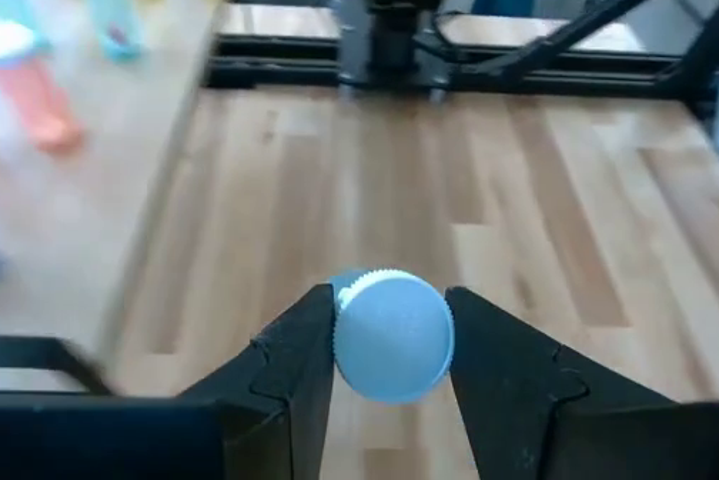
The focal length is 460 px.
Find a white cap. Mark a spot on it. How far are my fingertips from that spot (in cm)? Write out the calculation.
Where the fingertips would meet: pixel (398, 309), depth ≈ 11.0 cm
White cap: pixel (395, 322), depth ≈ 9.3 cm
Ahead = object depth - fingertip depth = 9.3 - 11.0 = -1.7 cm
Right of the fingertips ≈ -0.2 cm
Down from the fingertips ≈ 0.0 cm
Total distance = √(ahead² + right² + down²) = √((-1.7)² + (-0.2)² + 0.0²) = 1.7 cm
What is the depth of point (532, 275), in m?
0.394
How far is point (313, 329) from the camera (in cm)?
8.0
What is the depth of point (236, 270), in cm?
38.1
